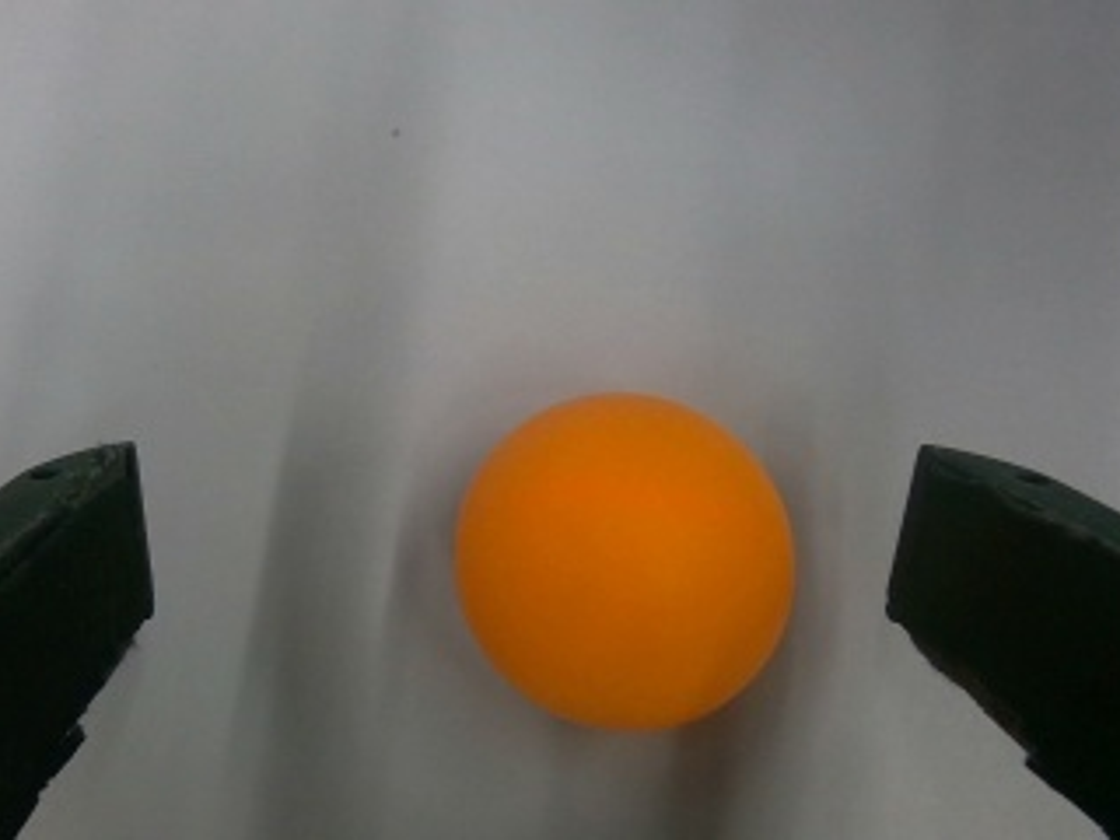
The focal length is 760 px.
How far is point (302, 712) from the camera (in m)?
0.117
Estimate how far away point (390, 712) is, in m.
0.116
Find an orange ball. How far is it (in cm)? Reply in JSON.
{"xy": [624, 561], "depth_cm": 7.7}
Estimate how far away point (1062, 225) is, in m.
0.115
